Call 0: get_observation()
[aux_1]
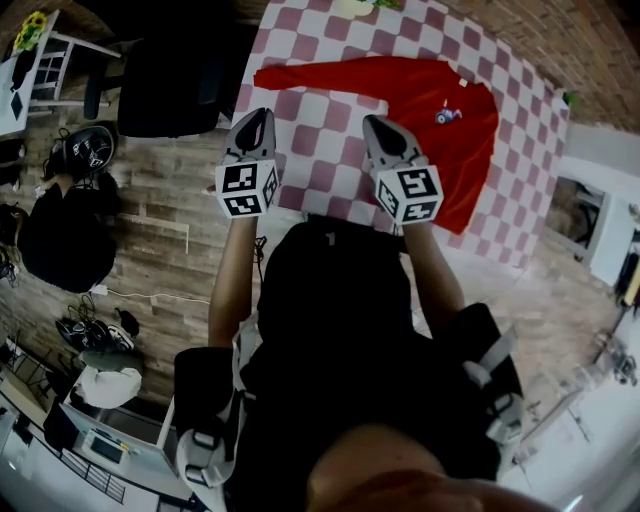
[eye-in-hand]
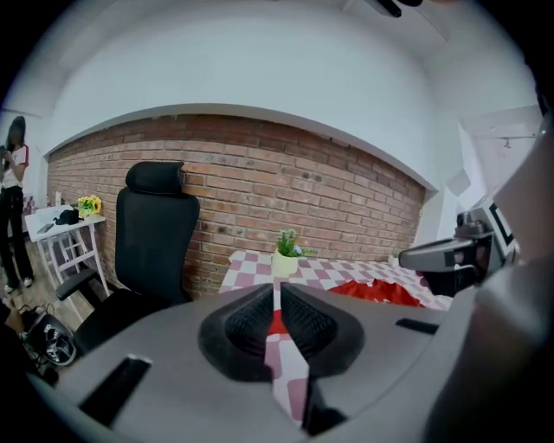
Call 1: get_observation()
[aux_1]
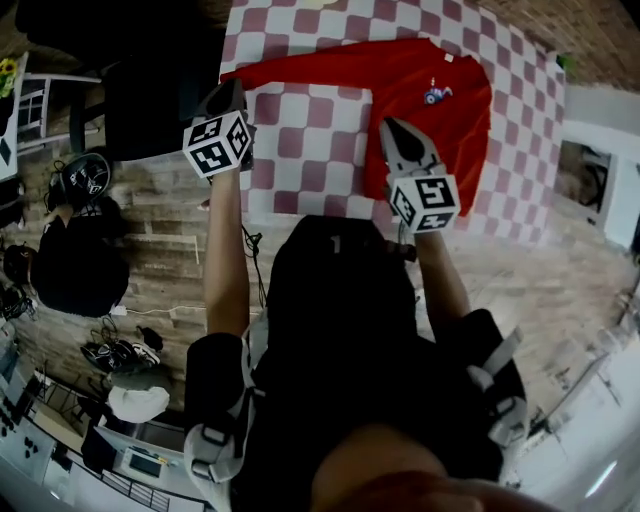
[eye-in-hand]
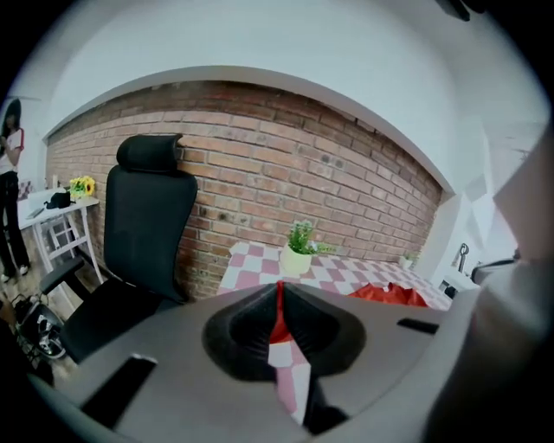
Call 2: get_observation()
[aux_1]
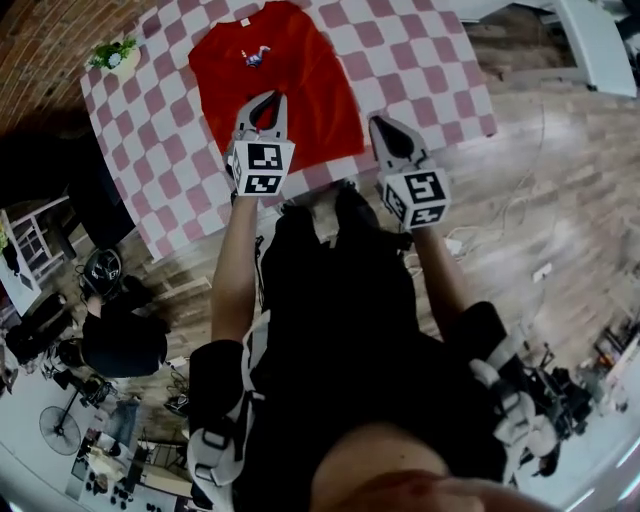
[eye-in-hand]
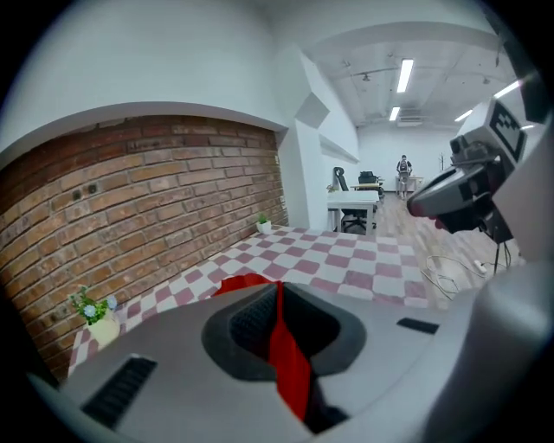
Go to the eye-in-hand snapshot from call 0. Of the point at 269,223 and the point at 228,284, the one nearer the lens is the point at 228,284.
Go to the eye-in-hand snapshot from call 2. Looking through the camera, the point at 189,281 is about 42.6 centimetres away.
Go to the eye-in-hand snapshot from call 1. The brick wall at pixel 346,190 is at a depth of 57.4 centimetres.
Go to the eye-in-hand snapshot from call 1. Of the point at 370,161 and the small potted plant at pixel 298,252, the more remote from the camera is the point at 370,161.
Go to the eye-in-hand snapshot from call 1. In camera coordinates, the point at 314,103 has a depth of 44.8 centimetres.
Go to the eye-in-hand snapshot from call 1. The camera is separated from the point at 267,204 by 56.3 centimetres.
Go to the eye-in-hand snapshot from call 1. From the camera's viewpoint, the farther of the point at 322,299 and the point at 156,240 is the point at 156,240.
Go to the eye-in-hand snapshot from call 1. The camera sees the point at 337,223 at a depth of 61.6 centimetres.
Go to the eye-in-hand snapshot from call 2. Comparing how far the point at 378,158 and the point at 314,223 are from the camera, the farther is the point at 378,158.
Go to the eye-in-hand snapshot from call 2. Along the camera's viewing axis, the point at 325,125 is 133.9 centimetres out.
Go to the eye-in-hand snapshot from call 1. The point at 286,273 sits 43.5 centimetres from the camera.
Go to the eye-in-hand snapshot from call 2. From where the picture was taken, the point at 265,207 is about 88.6 centimetres away.
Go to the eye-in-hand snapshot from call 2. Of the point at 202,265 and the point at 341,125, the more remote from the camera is the point at 341,125.
